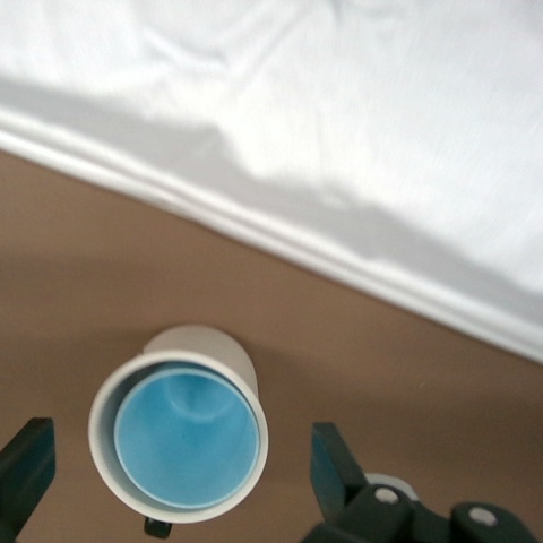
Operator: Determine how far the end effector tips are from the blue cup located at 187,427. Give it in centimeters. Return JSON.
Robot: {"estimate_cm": 11.8}
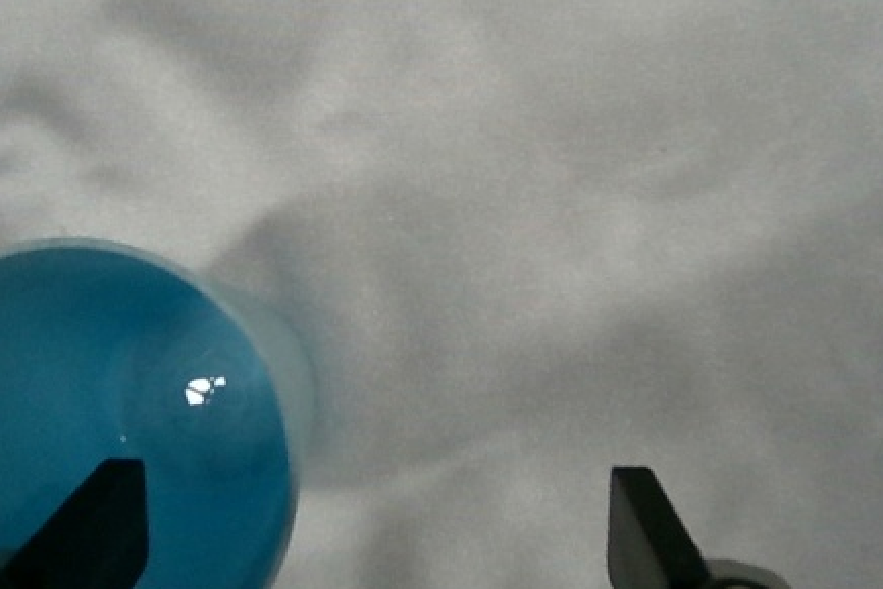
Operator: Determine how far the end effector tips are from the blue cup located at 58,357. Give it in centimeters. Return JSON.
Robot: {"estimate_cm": 8.1}
